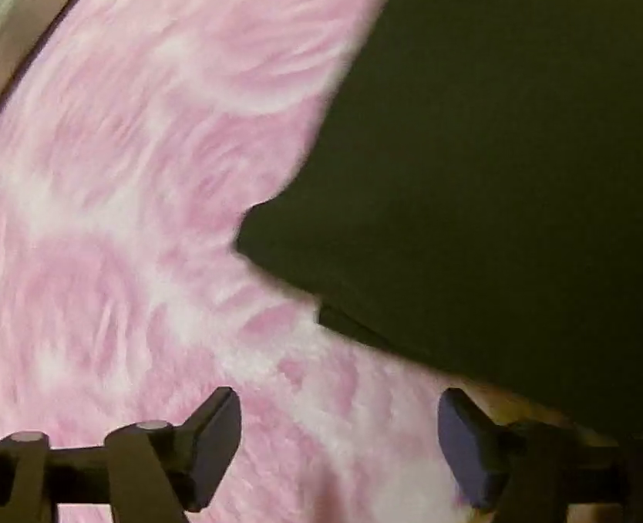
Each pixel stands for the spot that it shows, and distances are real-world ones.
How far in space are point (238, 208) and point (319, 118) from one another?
6.1 cm

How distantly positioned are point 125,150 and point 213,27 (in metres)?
0.097

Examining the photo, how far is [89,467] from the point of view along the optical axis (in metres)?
0.088

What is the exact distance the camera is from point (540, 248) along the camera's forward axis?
213mm

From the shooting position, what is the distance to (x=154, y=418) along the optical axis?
0.268 metres

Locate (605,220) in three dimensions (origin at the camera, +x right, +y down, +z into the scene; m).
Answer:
(0.111, -0.016, 0.205)

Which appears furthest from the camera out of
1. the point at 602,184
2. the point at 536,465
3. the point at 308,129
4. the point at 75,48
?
the point at 75,48

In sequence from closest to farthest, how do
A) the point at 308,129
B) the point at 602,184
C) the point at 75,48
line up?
the point at 602,184, the point at 308,129, the point at 75,48

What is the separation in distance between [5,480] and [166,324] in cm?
20.6

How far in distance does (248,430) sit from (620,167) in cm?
19.4

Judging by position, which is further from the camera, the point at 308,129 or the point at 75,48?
the point at 75,48

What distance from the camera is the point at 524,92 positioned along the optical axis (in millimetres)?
233

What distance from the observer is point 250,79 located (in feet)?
1.046

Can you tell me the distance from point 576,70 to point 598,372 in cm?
13.1

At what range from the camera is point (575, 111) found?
0.222 metres

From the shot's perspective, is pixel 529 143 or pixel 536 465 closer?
pixel 536 465

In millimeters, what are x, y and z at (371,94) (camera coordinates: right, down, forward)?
(23, -79, 264)

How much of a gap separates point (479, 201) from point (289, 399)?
0.379 feet

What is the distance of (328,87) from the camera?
294 millimetres

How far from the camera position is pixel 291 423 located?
240 mm

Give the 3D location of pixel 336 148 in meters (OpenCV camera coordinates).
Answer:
(0.007, -0.052, 0.264)

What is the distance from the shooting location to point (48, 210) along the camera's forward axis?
348mm
